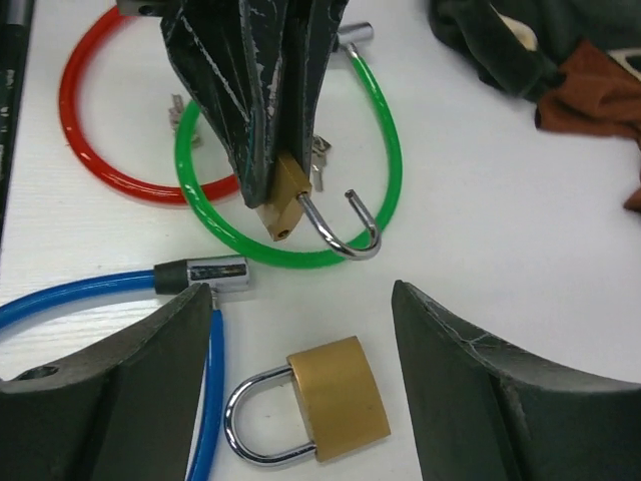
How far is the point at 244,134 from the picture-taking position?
17.8cm

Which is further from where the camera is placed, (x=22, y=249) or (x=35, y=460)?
(x=22, y=249)

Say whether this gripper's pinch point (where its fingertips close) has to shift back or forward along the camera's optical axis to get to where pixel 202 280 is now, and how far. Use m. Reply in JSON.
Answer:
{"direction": "forward", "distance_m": 0.127}

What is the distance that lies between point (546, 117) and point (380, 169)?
0.686 feet

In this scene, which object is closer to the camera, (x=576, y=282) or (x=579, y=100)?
(x=576, y=282)

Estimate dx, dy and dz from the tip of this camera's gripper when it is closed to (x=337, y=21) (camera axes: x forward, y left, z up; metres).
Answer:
(0.012, -0.012, 0.099)

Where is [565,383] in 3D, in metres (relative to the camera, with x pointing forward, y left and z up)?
(0.067, -0.037, -0.022)

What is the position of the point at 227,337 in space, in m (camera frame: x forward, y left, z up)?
(0.286, 0.062, -0.064)

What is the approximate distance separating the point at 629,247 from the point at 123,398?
1.599ft

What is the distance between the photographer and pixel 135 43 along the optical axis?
364 millimetres

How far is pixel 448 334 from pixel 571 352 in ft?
1.06

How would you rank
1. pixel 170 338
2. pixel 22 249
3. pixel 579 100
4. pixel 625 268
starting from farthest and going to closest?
pixel 579 100, pixel 625 268, pixel 22 249, pixel 170 338

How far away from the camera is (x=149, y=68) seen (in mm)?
357

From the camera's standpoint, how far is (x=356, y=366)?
28.5 centimetres

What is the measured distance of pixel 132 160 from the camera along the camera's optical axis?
319 mm

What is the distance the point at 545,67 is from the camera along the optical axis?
0.46m

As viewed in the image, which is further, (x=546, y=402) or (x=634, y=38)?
(x=634, y=38)

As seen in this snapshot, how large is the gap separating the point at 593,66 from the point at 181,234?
464mm

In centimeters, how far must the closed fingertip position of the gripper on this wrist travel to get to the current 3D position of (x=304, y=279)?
16.9

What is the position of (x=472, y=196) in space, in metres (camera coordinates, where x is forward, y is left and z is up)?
(0.398, -0.138, 0.040)

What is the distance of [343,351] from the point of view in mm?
288

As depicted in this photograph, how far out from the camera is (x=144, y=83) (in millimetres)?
350

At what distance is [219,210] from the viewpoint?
1.055ft

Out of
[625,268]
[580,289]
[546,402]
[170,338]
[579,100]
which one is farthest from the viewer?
[579,100]

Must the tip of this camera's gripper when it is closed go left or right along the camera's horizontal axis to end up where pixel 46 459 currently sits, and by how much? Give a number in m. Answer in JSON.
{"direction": "left", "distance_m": 0.031}

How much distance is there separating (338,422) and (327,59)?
20.9cm

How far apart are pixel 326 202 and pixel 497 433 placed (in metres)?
0.29
